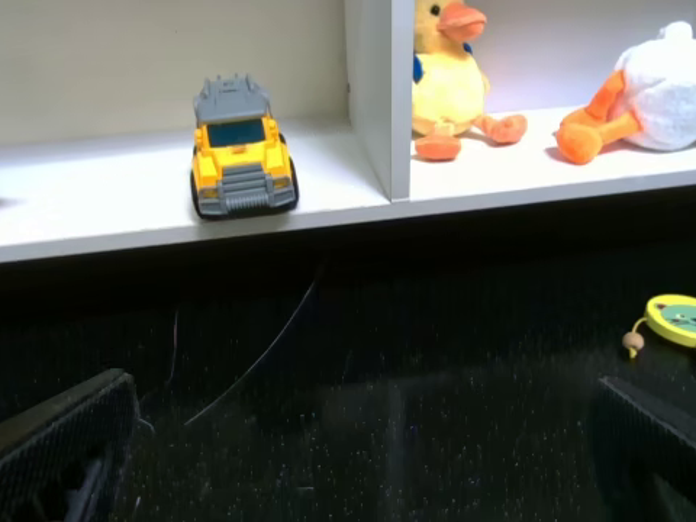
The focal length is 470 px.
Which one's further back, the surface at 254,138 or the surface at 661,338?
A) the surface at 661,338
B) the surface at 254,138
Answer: A
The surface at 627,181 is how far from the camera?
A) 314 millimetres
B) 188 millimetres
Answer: A
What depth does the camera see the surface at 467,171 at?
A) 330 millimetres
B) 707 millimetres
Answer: A
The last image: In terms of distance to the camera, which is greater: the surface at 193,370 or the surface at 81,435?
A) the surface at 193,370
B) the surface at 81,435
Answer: A
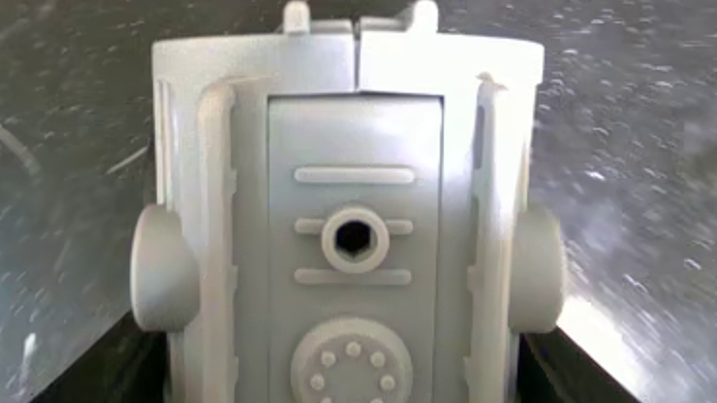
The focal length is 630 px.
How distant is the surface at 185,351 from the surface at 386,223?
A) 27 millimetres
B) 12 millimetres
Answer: A
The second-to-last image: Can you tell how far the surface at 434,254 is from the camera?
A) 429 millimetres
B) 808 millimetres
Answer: A
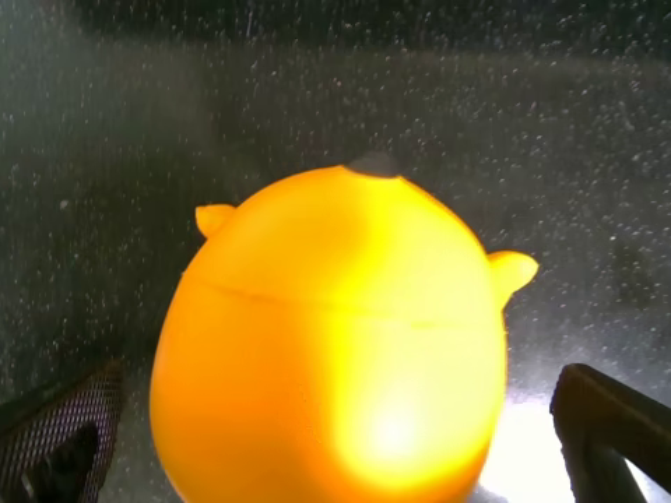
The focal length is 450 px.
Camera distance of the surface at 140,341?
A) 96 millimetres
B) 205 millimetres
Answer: B
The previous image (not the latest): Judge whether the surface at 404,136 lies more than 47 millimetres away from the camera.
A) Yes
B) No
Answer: A
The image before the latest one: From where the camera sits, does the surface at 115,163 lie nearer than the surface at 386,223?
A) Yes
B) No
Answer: B
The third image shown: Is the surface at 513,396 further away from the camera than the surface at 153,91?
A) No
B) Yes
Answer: A
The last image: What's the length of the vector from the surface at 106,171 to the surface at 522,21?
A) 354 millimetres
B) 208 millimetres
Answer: B
